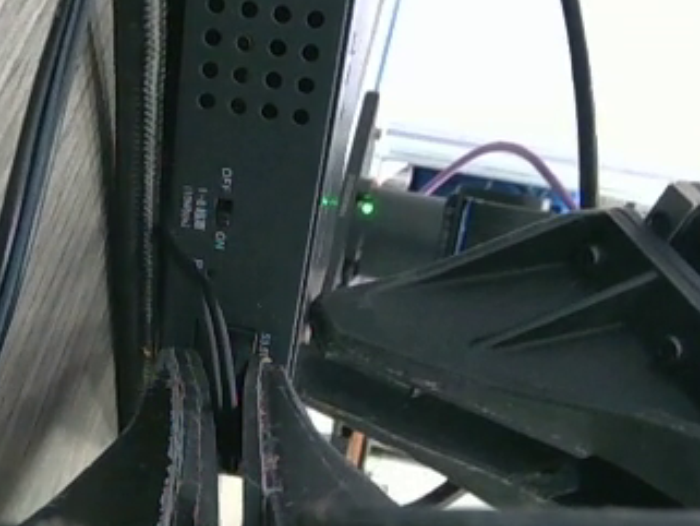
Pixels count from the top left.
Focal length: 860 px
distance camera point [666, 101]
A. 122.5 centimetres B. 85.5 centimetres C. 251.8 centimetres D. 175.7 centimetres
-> B
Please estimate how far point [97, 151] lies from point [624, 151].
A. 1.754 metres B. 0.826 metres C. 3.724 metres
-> B
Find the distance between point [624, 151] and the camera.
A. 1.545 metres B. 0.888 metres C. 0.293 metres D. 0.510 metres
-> B
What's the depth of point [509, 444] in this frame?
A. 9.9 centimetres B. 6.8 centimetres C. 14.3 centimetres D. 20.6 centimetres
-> D
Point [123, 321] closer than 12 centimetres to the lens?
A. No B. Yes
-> A
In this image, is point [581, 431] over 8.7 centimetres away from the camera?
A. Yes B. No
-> A
